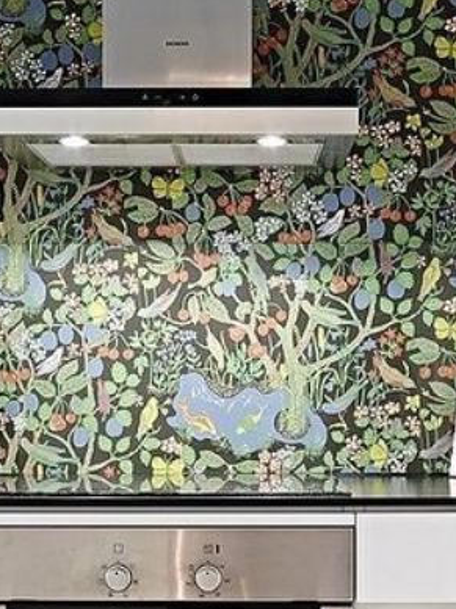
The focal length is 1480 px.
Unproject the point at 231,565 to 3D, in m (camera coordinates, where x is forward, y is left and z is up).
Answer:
(2.77, -0.01, -0.49)

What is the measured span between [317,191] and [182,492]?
0.86 metres

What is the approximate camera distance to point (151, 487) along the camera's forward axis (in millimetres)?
3027

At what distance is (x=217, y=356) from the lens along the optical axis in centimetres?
335

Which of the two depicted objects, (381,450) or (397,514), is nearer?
(397,514)

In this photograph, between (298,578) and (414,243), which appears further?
(414,243)

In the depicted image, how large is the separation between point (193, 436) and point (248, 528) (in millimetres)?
592

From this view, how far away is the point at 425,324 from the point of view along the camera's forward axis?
11.0ft

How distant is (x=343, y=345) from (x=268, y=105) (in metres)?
0.73

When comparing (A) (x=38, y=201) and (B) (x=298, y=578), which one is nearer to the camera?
(B) (x=298, y=578)

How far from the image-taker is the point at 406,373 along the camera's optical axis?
11.0 feet

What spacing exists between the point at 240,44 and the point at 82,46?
466 mm

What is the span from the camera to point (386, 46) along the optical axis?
133 inches

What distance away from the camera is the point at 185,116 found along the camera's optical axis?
2.85 m

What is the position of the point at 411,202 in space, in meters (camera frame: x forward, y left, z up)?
(3.36, -0.42, 0.23)

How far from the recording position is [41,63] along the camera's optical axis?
3.37 metres

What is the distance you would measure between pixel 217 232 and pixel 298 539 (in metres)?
0.86

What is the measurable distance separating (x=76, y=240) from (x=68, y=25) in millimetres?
487

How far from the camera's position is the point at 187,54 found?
121 inches

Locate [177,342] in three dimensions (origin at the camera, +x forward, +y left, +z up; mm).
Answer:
(3354, 114, -85)

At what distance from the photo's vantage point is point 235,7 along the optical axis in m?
3.09
